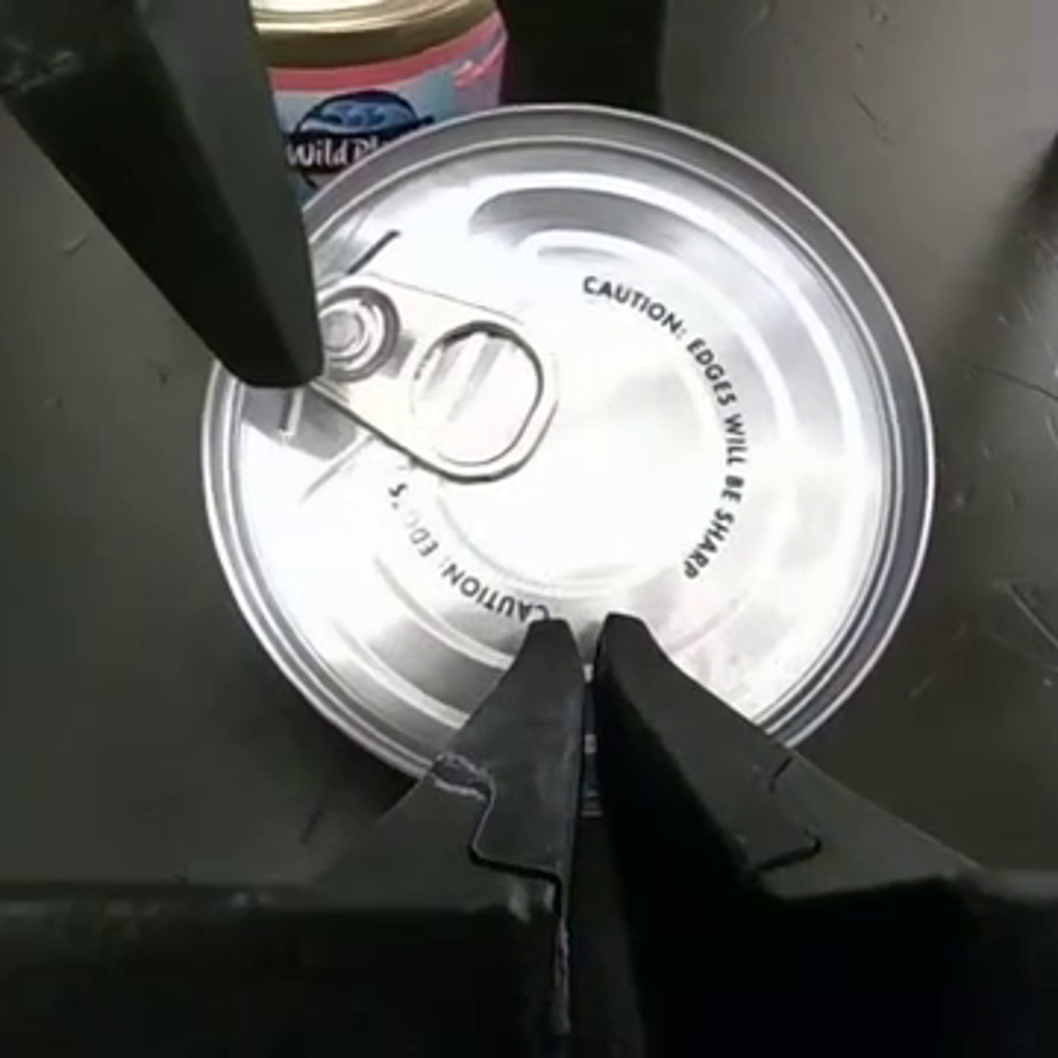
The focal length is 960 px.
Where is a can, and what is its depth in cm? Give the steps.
Pixel: (709, 504)
Endpoints: (205, 459), (923, 404)
Size in pixels = √((923 - 205)² + (459 - 404)²) = 720 px
True size ≈ 8.4 cm
Depth = focal length × true size / size in pixels = 960 × 8.4 / 720 = 11.2 cm
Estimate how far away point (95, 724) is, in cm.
11.9
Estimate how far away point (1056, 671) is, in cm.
13.6
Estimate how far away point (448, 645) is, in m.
0.106
